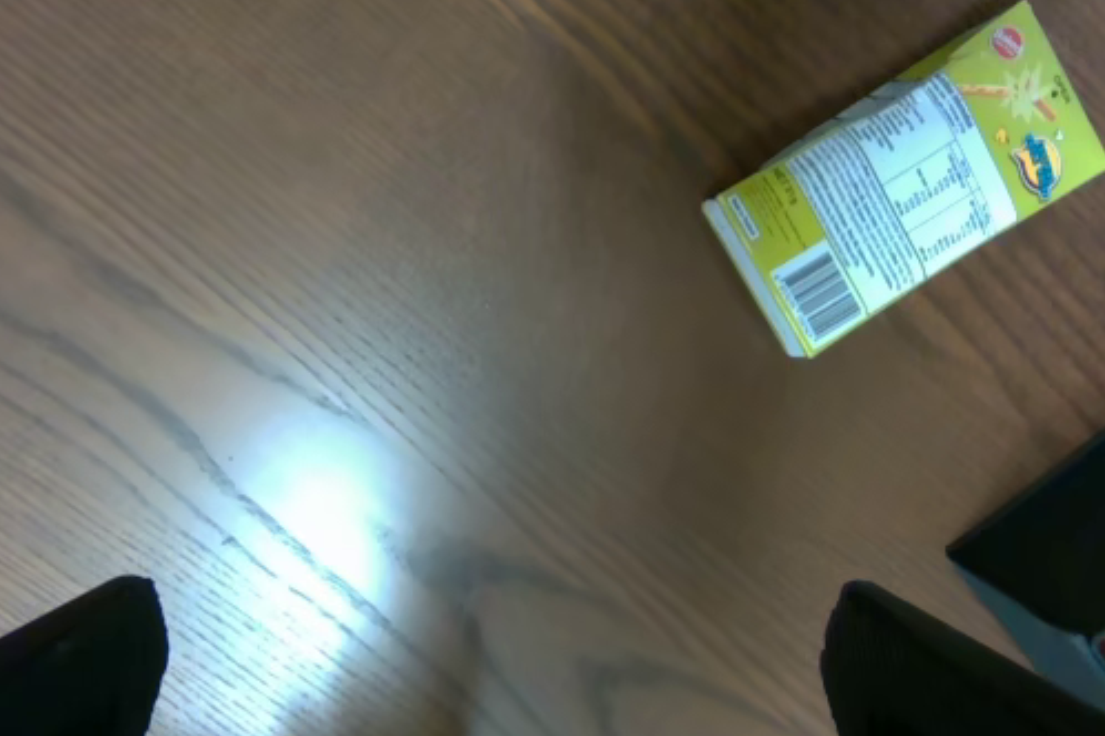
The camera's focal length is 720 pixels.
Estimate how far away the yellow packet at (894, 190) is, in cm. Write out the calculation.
Physical size ≈ 15.1 cm
Edge pixels: (747, 284), (1067, 81)
Size in pixels = √((1067 − 747)² + (284 − 81)²) = 379 px
Distance from the camera = focal length × physical size / size in pixels = 720 × 15.1 / 379 = 28.7 cm
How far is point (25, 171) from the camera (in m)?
0.316
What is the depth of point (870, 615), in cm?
8.6
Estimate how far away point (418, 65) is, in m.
0.313
